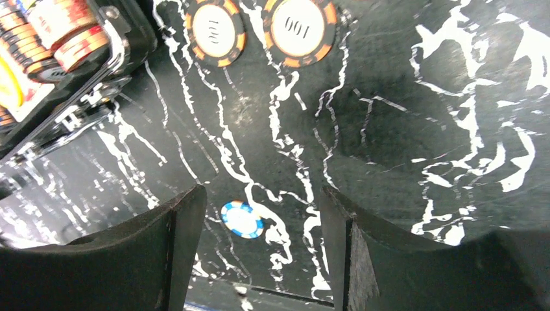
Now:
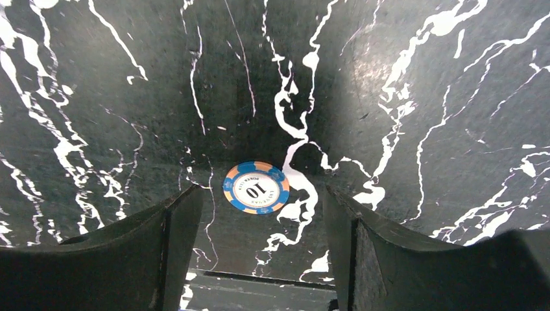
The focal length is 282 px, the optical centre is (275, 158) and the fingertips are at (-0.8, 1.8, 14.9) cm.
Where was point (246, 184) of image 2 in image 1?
[233, 216]
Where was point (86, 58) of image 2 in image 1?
[143, 157]
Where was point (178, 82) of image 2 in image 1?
[178, 161]
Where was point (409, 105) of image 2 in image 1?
[298, 147]
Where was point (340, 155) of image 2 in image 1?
[277, 190]
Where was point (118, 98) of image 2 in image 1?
[159, 174]
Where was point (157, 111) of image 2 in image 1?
[176, 177]
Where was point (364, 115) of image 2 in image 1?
[274, 161]
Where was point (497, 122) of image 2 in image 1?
[372, 145]
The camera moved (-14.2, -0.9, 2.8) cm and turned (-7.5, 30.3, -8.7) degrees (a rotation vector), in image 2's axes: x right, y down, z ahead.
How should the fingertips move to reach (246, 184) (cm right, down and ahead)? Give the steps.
Same point in image 1: (233, 216)
Lens distortion: small
Without the rotation = (233, 216) rotated by (7.5, -30.3, 8.7) degrees = (43, 166)
Shift in x = 43 - 246 = -203 px
Pixels from centre = 43 - 275 = -232 px
Depth = (focal length * move right - pixels from centre * move ahead) / shift = (282 * (-14.2) - (-232) * 2.8) / (-203) = (-4004.4 - (-649.6)) / (-203) = -3354.8 / (-203) = 16.5 cm
Right of the camera = (x - centre x) * depth / focal length = (246 - 275) * 16.5 / 282 = -1.7 cm
Down from the camera = (y - centre y) * depth / focal length = (184 - 158) * 16.5 / 282 = 1.5 cm
Offset = (right, down, depth) - fingertips = (-1.7, 1.5, 16.5) - (-0.8, 1.8, 14.9) = (-0.9, -0.3, 1.6) cm
Is that point where the fingertips would close? maybe
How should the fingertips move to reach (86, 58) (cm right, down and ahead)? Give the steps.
Same point in image 1: (143, 157)
Lens distortion: small
Without the rotation = (143, 157) rotated by (7.5, -30.3, 8.7) degrees = (-132, 58)
Shift in x = -132 - 86 = -218 px
Pixels from centre = -132 - 275 = -407 px
Depth = (focal length * move right - pixels from centre * move ahead) / shift = (282 * (-14.2) - (-407) * 2.8) / (-218) = (-4004.4 - (-1139.6)) / (-218) = -2864.8 / (-218) = 13.1 cm
Right of the camera = (x - centre x) * depth / focal length = (86 - 275) * 13.1 / 282 = -8.8 cm
Down from the camera = (y - centre y) * depth / focal length = (58 - 158) * 13.1 / 282 = -4.6 cm
Offset = (right, down, depth) - fingertips = (-8.8, -4.6, 13.1) - (-0.8, 1.8, 14.9) = (-8.0, -6.4, -1.8) cm
Is that point where the fingertips would close? no
